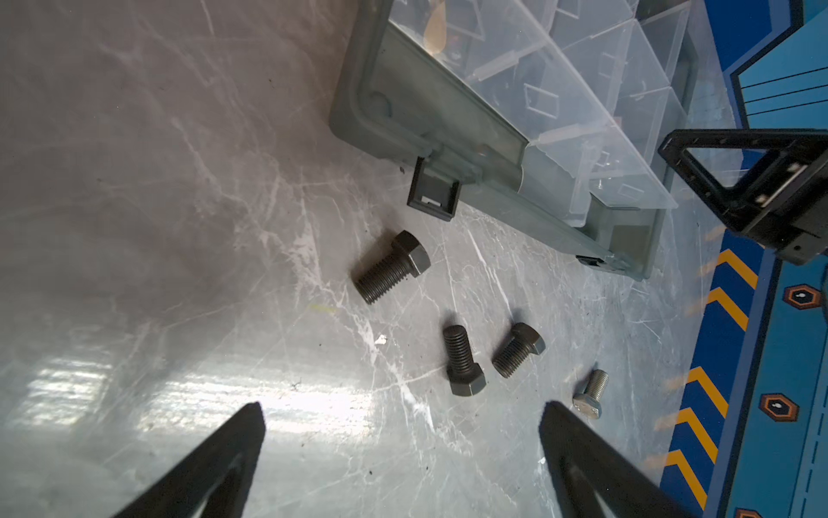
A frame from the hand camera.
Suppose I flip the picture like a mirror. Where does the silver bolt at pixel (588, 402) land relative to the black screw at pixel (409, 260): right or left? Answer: left
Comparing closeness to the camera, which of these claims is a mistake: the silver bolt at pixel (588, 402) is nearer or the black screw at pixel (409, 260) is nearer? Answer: the silver bolt is nearer
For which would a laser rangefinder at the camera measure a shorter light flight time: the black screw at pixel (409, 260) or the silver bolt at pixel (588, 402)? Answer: the black screw
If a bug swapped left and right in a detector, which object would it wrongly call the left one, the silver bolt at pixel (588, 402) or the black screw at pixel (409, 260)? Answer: the silver bolt
